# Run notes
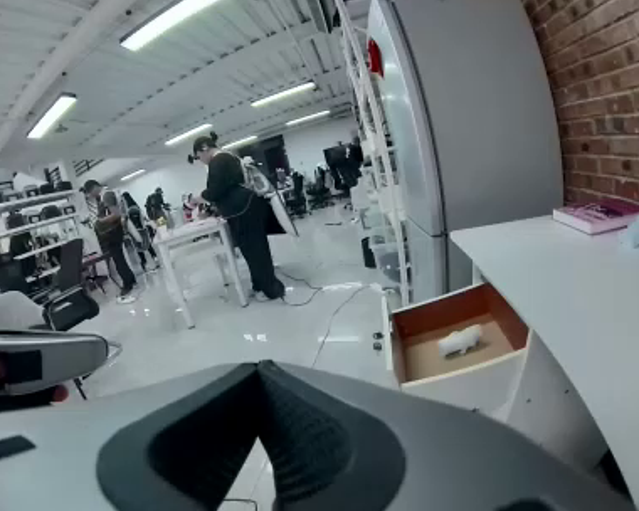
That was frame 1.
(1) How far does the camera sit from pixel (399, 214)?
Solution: ~1.40m
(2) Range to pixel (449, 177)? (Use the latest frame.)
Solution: ~0.81m
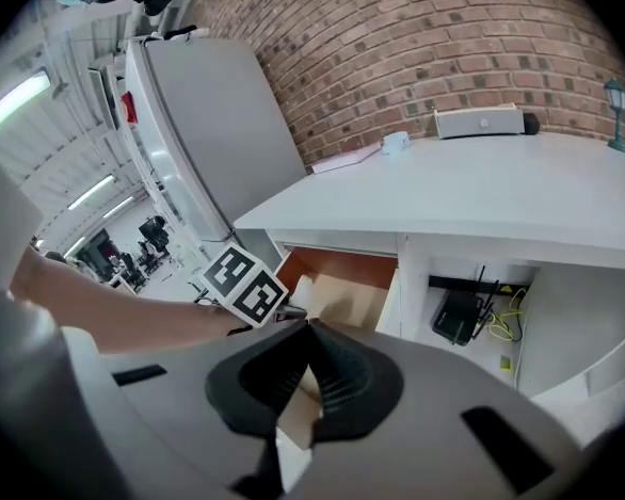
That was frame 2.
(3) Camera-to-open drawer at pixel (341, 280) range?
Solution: ~0.42m
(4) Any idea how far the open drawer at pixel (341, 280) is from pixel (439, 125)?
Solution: ~0.49m
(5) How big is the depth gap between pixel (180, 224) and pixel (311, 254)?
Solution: ~0.39m
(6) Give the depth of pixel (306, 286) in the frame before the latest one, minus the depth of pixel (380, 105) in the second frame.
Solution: 1.88m
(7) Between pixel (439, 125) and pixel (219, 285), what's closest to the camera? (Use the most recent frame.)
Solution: pixel (219, 285)
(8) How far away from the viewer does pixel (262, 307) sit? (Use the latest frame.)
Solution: ~0.19m
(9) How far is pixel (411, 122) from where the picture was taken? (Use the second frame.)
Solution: ~0.44m
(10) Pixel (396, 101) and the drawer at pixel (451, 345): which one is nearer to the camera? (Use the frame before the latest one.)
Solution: the drawer at pixel (451, 345)
